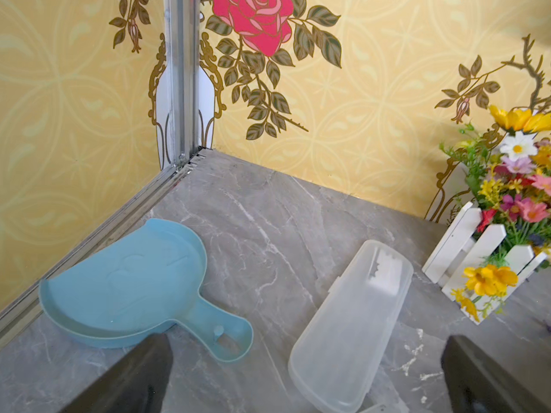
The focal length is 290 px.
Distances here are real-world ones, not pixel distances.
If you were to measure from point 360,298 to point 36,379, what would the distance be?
0.297m

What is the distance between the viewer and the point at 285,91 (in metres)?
0.472

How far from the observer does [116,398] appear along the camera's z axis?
84mm

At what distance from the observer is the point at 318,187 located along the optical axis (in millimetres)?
516

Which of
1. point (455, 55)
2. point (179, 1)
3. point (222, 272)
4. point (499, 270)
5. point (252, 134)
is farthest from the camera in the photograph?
point (252, 134)

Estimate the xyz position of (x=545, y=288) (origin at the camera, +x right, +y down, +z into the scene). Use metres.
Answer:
(0.413, 0.118, 0.413)

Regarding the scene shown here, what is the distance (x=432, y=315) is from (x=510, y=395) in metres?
0.335

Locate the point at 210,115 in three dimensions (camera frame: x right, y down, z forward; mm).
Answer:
(-116, -158, 535)

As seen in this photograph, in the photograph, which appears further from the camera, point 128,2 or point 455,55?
point 455,55

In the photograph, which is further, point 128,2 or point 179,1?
point 179,1

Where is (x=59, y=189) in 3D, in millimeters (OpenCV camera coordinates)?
(-241, -20, 348)

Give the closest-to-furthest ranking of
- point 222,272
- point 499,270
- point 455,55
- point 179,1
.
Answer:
point 499,270, point 222,272, point 455,55, point 179,1

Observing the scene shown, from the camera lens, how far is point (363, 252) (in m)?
0.389

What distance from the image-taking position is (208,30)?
1.501 ft

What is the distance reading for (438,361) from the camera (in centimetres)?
31.0

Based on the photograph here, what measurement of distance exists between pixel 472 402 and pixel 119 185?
0.468m

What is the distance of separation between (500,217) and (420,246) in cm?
14.3

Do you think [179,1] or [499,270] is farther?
[179,1]

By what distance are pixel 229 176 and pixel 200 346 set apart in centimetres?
26.9

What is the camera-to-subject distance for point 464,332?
0.339 m

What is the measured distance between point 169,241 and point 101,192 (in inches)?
5.04

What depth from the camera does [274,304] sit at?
333 mm

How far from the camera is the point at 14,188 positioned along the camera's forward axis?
0.299 metres
